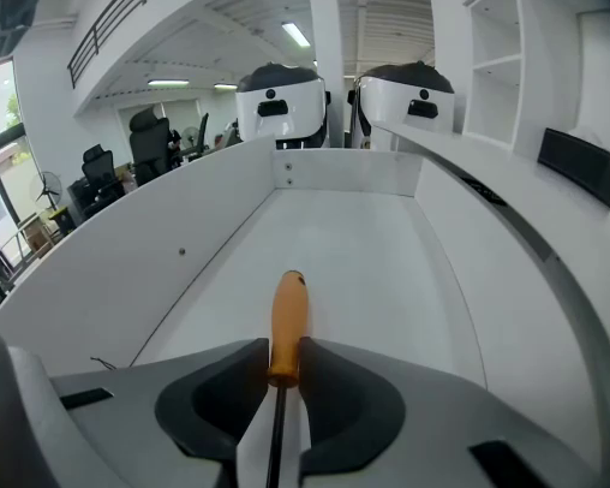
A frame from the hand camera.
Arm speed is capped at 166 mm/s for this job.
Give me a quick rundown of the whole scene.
A gripper with black fingertips is over a white, walled work surface, with an orange-handled tool between its fingers. Two white and black machines stand at the far end, and white shelves are on the right. Office chairs and a fan are in the room to the left, under ceiling lights.
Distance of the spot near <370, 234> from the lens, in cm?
23
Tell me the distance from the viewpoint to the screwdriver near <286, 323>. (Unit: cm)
12
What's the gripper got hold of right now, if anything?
A screwdriver with an orange handle.
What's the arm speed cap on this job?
The arm speed is capped at 166 mm/s.
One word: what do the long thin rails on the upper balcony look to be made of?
Metal
